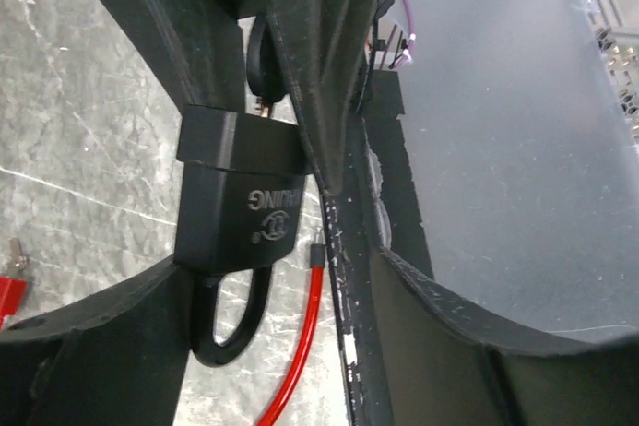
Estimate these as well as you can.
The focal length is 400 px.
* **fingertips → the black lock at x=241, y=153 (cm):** 5.2
